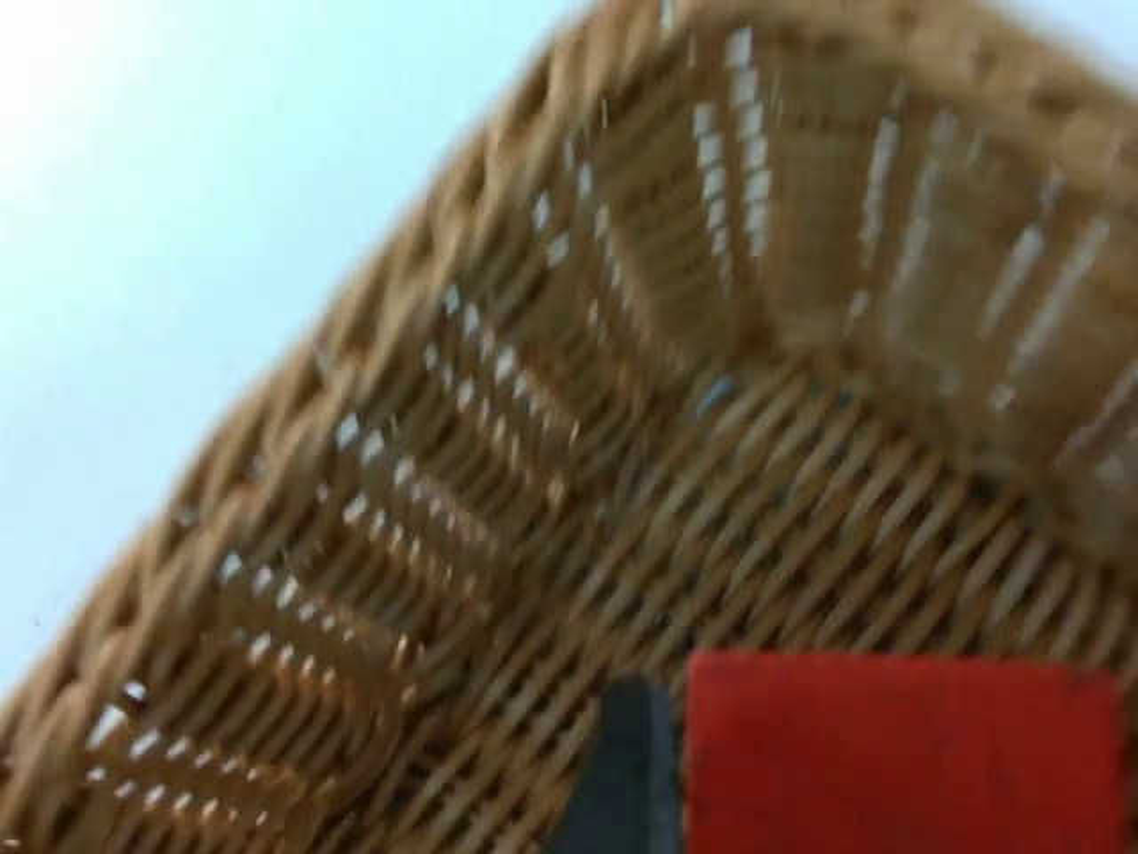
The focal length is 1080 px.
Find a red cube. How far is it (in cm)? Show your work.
Location: (898, 757)
Edges: (687, 753), (1124, 753)
Span in pixels = 1124 - 687 = 437 px
Real span ≈ 4.9 cm
Depth = focal length · real span / span in pixels = 1080 · 4.9 / 437 = 12.1 cm
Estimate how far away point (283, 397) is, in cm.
15.0
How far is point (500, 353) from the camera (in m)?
0.163
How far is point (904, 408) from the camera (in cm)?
18.4
